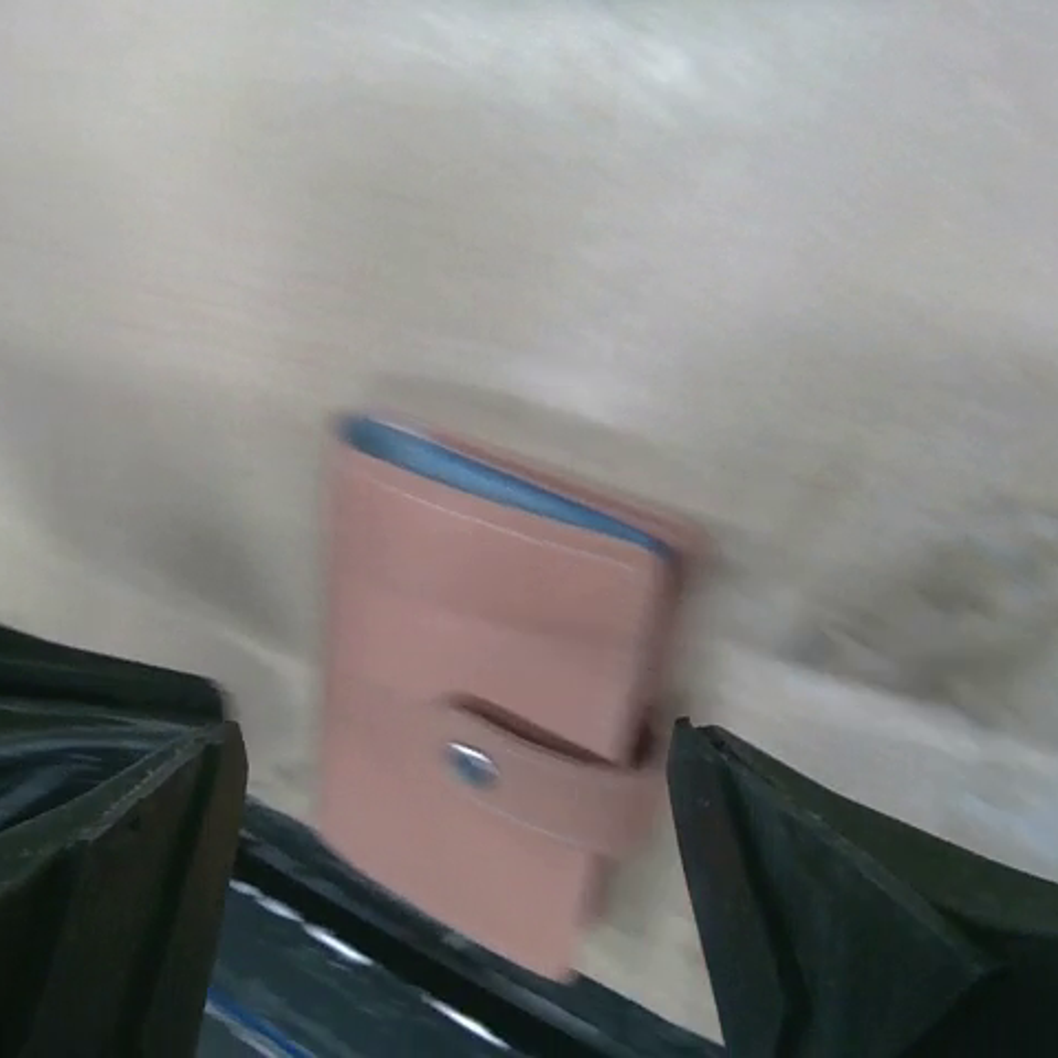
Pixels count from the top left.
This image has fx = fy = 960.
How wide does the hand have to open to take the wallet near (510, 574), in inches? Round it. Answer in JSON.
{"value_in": 3}

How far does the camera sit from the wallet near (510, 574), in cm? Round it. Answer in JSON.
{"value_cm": 18}

